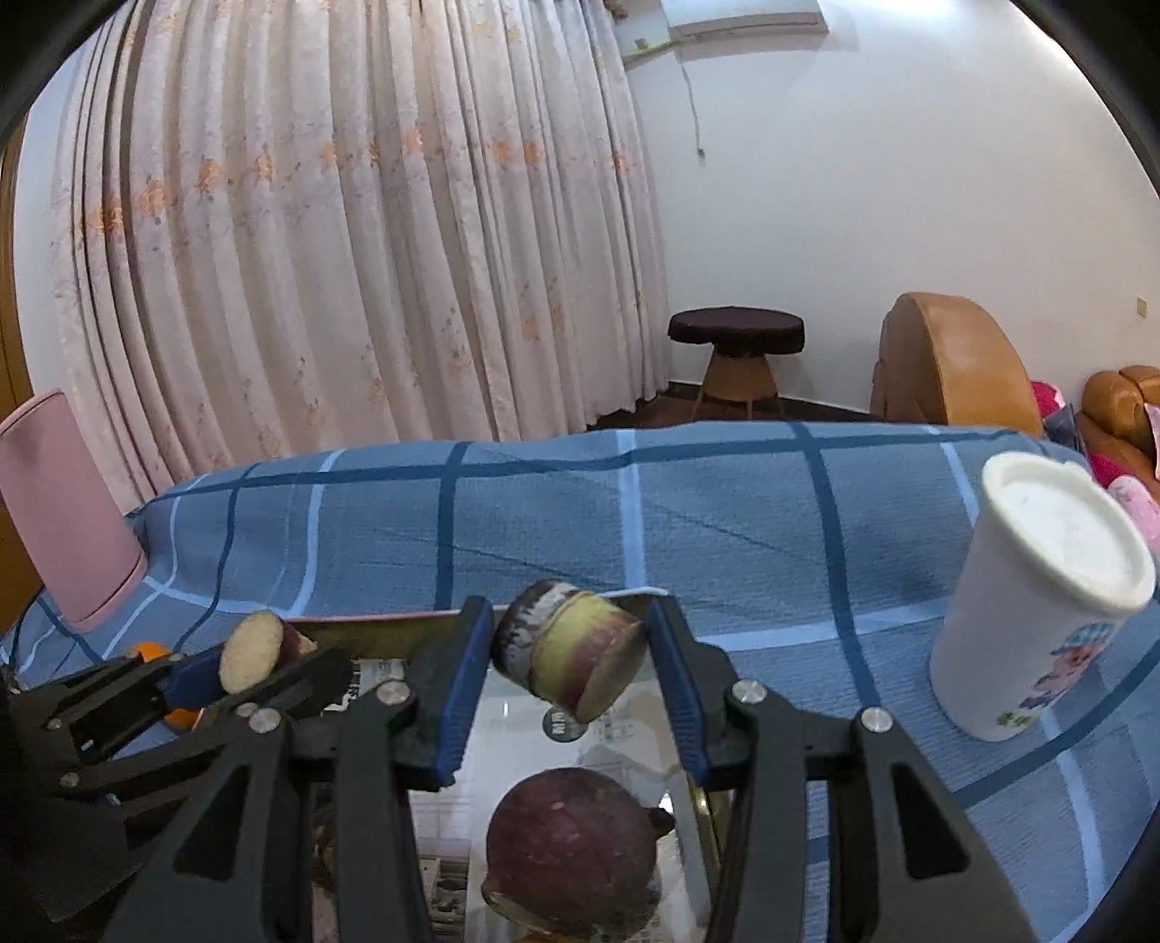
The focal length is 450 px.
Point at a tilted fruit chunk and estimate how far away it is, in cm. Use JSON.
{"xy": [573, 653], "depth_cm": 10.5}
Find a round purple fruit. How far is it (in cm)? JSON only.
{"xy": [573, 849], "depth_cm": 8.3}
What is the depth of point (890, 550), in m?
0.18
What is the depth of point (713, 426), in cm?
24.6
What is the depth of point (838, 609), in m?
0.18
